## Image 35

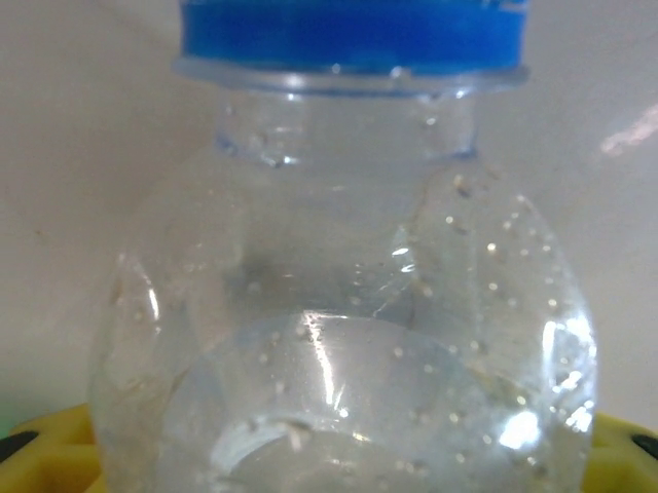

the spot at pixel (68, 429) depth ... 65 millimetres
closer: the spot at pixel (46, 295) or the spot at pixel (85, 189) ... The spot at pixel (85, 189)
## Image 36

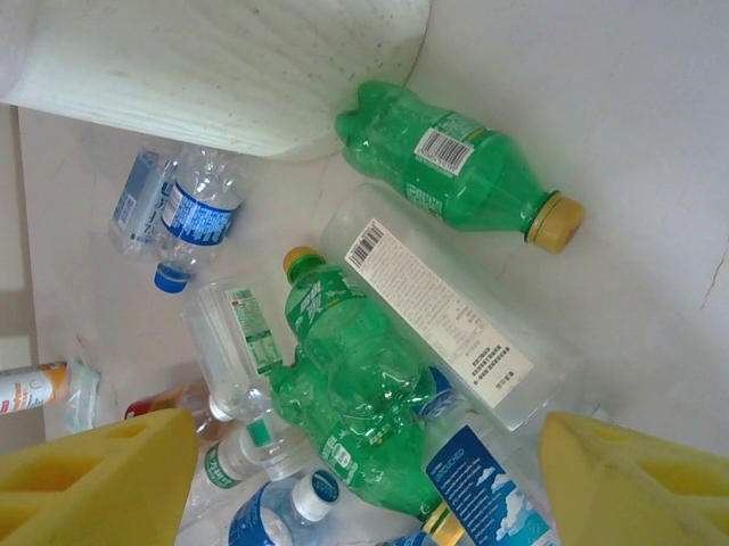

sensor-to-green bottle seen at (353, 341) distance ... 260 millimetres
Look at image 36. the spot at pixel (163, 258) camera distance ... 409 millimetres
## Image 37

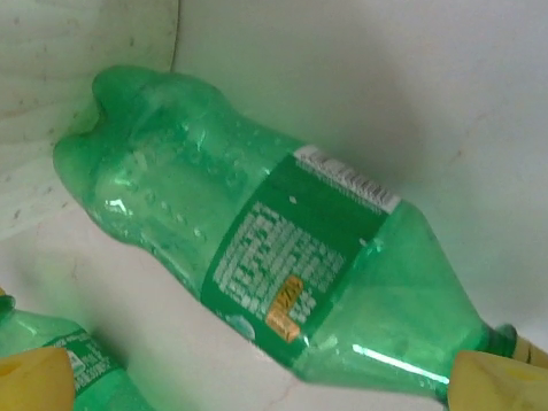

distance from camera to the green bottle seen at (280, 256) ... 112 millimetres
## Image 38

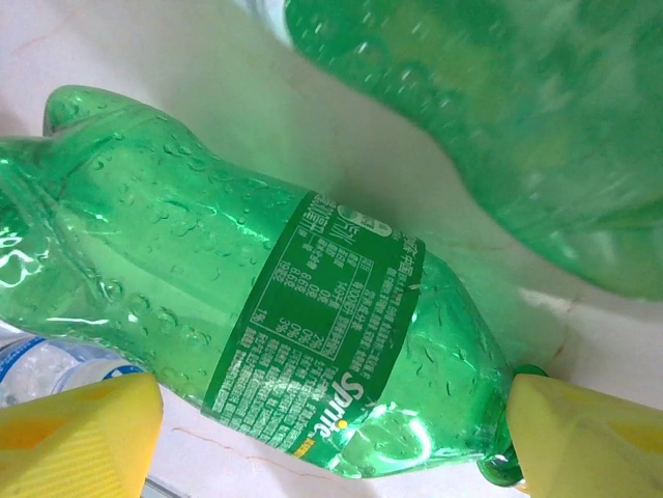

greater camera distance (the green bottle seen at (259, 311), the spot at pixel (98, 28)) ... The spot at pixel (98, 28)
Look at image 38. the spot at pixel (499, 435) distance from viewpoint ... 90 millimetres
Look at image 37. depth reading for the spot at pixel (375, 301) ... 109 millimetres
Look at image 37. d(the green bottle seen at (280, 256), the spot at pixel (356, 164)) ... 59 millimetres
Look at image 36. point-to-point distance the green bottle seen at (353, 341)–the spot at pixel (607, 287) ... 149 millimetres
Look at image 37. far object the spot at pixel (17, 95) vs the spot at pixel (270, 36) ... The spot at pixel (270, 36)
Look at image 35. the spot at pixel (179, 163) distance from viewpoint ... 82 millimetres
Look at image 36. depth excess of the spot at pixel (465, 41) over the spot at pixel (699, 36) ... 69 millimetres
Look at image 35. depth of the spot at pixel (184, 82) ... 73 millimetres
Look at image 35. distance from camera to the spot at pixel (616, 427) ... 67 millimetres
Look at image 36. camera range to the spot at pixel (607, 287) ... 255 millimetres
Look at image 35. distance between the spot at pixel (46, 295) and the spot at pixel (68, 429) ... 62 millimetres
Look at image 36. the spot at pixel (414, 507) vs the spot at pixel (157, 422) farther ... The spot at pixel (414, 507)
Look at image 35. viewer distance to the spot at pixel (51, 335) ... 122 millimetres
